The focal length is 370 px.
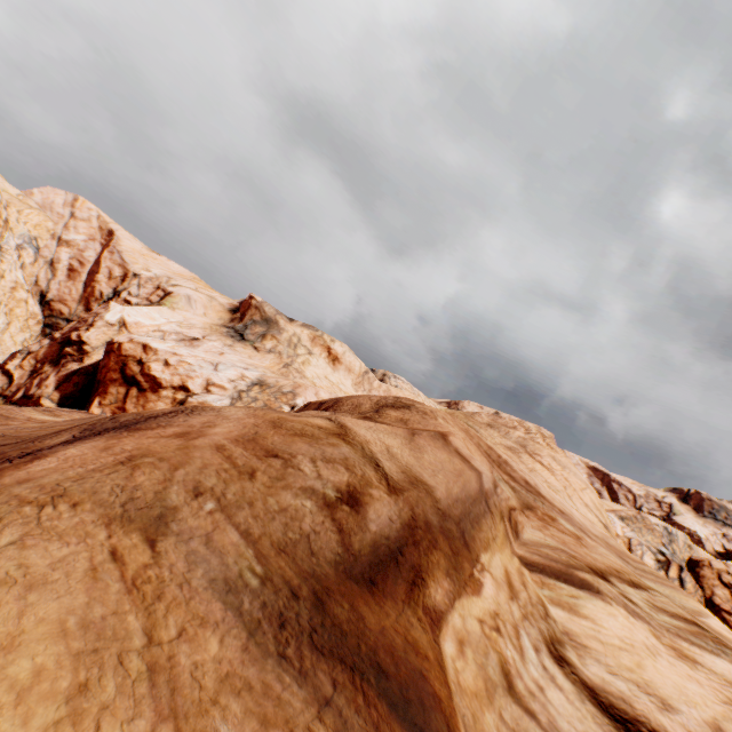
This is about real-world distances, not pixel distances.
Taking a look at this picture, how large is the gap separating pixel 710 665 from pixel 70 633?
18.5ft

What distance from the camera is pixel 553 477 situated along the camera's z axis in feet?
33.3

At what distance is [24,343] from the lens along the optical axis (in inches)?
1260

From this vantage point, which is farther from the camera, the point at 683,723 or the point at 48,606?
the point at 683,723

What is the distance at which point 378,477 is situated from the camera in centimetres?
389

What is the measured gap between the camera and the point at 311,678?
75.3 inches

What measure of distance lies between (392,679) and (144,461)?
2359mm

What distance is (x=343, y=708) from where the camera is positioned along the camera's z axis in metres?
1.81

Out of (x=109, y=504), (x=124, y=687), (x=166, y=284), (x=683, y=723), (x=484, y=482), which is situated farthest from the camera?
(x=166, y=284)

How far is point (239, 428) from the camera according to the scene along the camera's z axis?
4391 mm

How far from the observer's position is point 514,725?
8.66 ft

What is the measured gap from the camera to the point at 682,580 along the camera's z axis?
38000mm

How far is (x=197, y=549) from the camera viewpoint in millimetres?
2465

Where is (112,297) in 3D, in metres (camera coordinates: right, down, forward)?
(-23.79, -6.39, 34.38)

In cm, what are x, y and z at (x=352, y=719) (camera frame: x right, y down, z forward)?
(-6, 172, 178)

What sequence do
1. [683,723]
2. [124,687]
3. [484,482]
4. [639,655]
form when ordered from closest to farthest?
1. [124,687]
2. [683,723]
3. [639,655]
4. [484,482]

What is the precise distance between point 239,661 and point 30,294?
142 feet

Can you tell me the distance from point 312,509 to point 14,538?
2042 mm

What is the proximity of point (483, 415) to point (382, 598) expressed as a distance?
11438 mm

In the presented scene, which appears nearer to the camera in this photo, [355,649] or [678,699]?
[355,649]

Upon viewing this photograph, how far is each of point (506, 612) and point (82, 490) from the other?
3.73 metres

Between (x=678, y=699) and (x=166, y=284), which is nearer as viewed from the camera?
(x=678, y=699)

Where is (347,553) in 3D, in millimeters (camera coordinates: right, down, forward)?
(-160, 1590, 3111)
